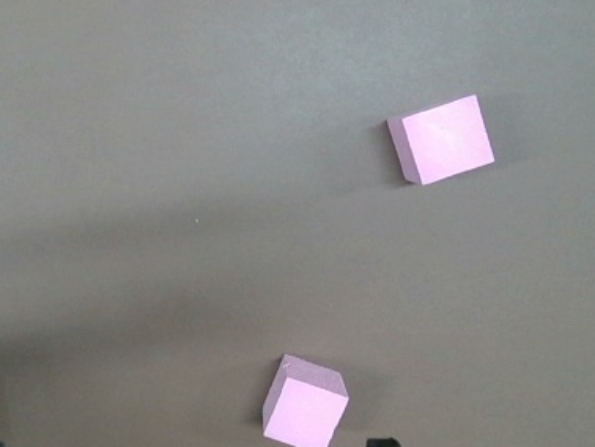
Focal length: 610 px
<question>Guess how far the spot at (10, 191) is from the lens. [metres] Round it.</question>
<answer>About 0.56 m</answer>
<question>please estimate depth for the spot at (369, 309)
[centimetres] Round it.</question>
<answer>About 60 cm</answer>
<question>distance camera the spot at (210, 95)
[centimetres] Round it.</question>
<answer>About 56 cm</answer>
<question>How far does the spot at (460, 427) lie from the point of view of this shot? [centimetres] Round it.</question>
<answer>About 63 cm</answer>
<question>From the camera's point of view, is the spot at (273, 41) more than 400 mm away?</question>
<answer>Yes</answer>
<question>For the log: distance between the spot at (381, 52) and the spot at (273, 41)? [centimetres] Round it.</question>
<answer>About 10 cm</answer>
